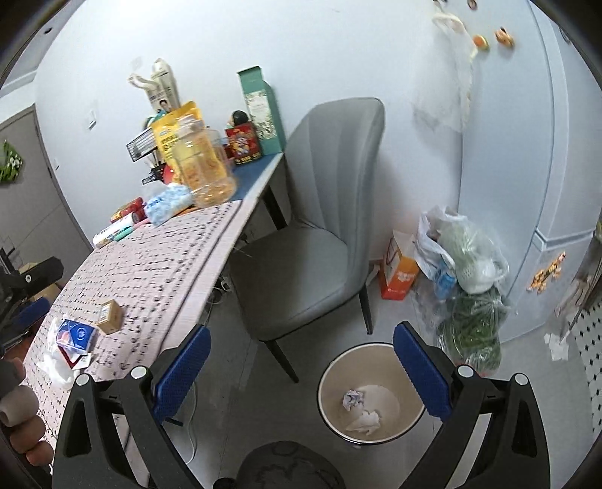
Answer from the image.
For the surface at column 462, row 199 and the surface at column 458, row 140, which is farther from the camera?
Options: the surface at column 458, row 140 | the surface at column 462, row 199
the surface at column 462, row 199
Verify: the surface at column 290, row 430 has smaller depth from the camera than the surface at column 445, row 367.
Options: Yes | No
No
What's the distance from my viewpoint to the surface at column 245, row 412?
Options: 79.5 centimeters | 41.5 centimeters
79.5 centimeters
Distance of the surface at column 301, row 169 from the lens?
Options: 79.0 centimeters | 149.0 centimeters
79.0 centimeters
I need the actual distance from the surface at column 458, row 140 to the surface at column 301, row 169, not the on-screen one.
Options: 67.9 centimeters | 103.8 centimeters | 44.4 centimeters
67.9 centimeters
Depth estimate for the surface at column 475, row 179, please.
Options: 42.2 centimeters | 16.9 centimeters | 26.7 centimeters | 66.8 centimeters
66.8 centimeters
